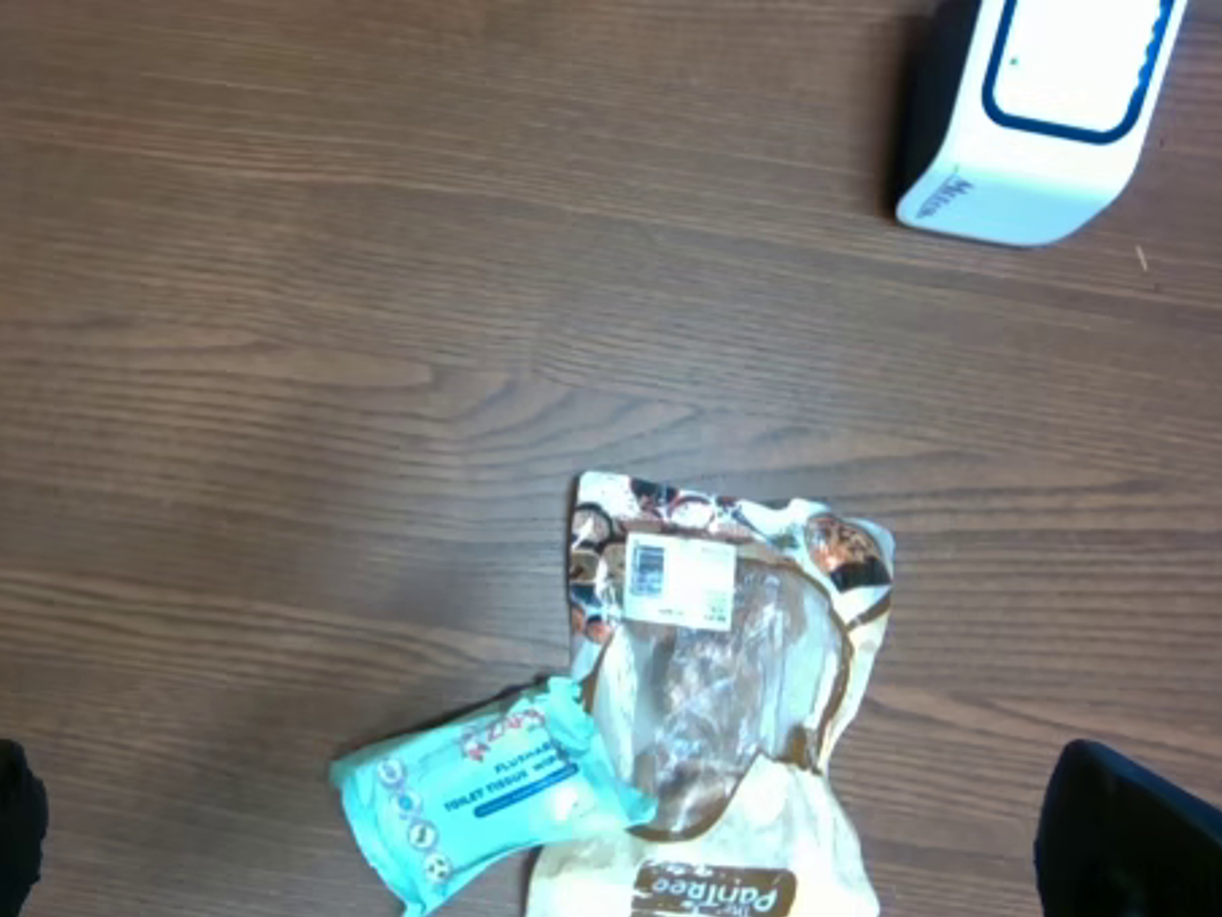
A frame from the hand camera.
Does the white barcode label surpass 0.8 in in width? yes
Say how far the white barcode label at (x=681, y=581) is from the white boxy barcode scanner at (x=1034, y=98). Close to 10.4 in.
